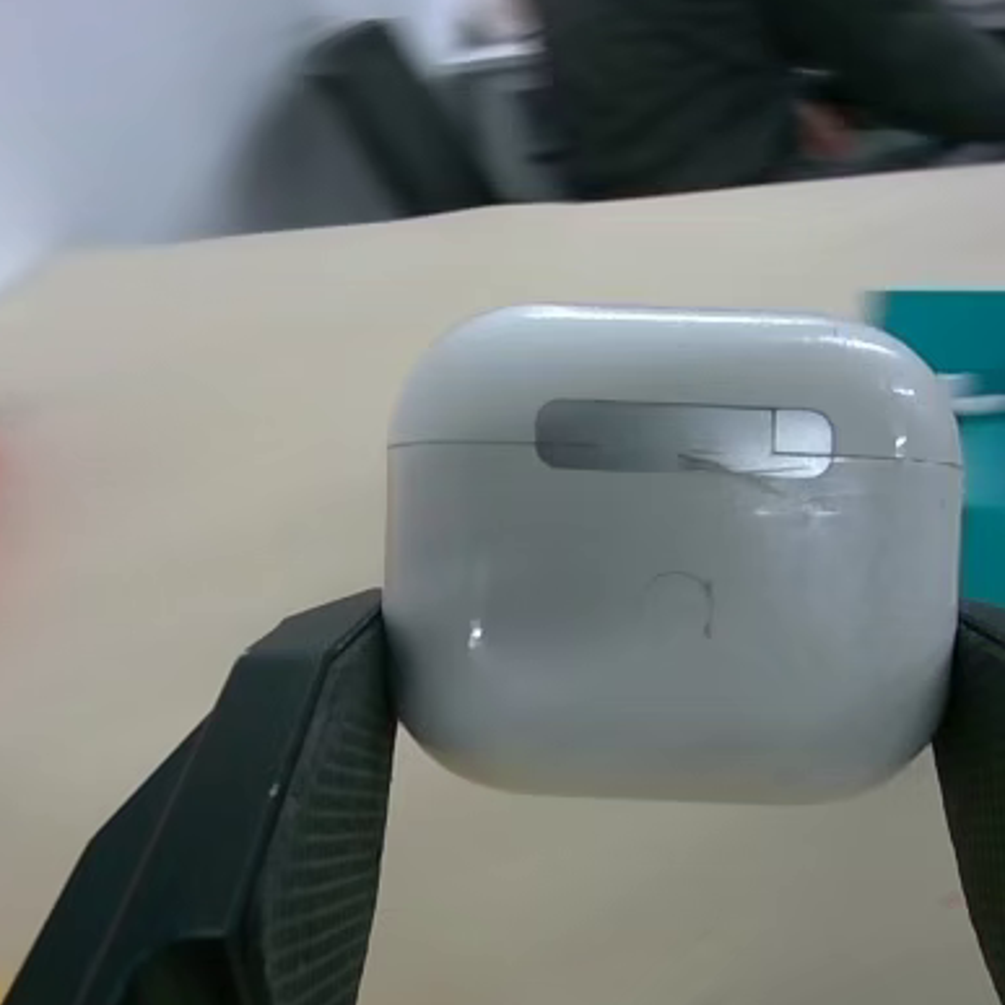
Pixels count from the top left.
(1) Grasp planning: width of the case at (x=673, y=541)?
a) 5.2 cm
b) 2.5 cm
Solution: a) 5.2 cm
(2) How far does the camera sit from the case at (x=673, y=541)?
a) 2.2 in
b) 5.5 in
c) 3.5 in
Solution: c) 3.5 in
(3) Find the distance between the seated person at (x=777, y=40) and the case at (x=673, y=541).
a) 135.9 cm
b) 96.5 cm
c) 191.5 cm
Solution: b) 96.5 cm
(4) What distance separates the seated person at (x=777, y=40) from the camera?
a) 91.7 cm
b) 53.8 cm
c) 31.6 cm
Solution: a) 91.7 cm
